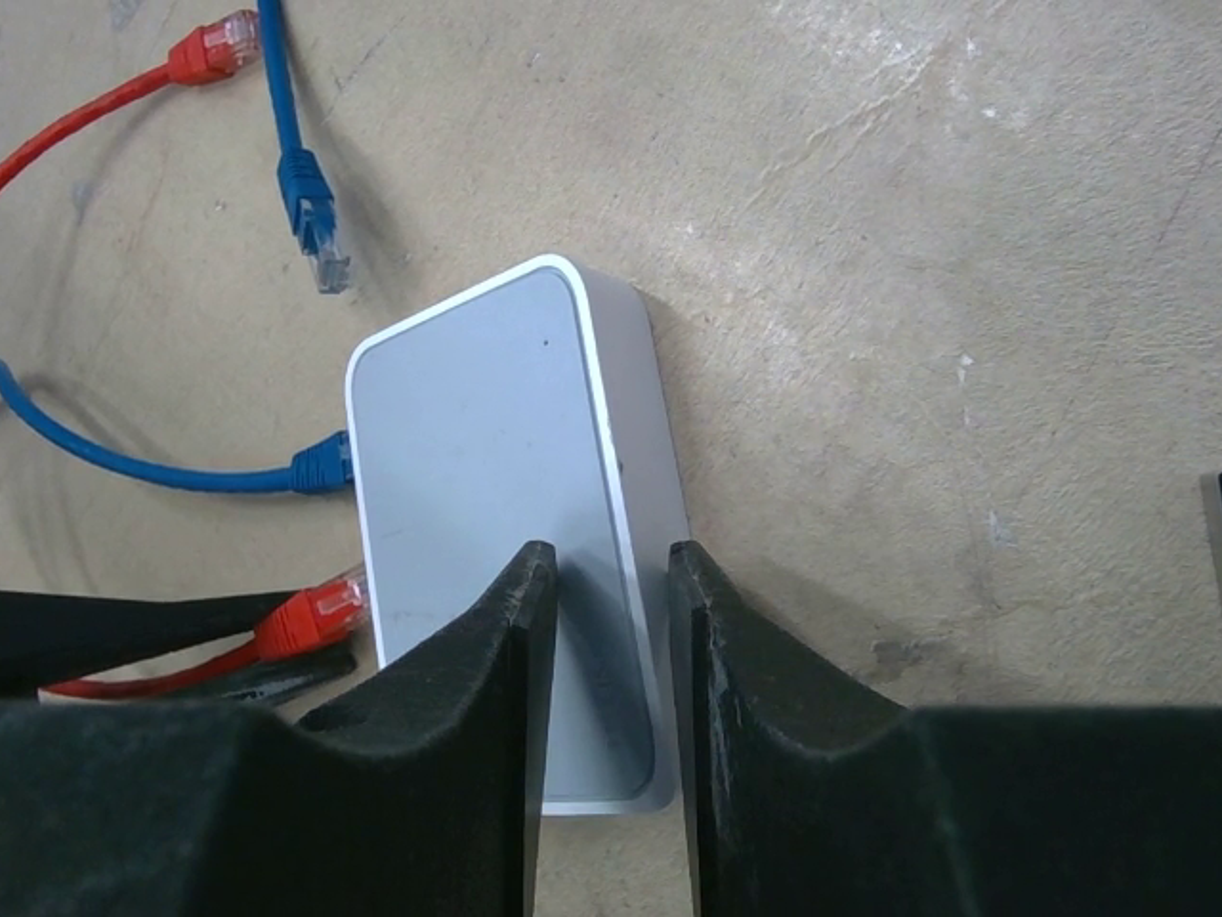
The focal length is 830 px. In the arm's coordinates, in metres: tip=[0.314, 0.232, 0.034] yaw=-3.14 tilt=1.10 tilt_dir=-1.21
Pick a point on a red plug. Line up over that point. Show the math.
Red plug: pixel (220, 46)
Going straight down, the gripper lands at: (610, 616)
Offset right in the image ≈ -0.142 m
Offset up in the image ≈ 0.170 m
Image right, in the arm's axes = (cos(yaw), sin(yaw)) = (cos(-3.14), sin(-3.14)) = (-1.000, -0.002)
Image up, in the arm's axes = (-sin(yaw), cos(yaw)) = (0.002, -1.000)
Move = offset right × image right + offset up × image up = -0.142 × (-1.000, -0.002) + 0.170 × (0.002, -1.000) = (0.142, -0.170) m
New position = tip + move = (0.314, 0.232) + (0.142, -0.170) = (0.456, 0.062) m
Distance to move = √(0.142² + (-0.170)²) = 0.222 m
Lined up to begin with (within 0.02 m)? 0.222 ≥ 0.02, so no
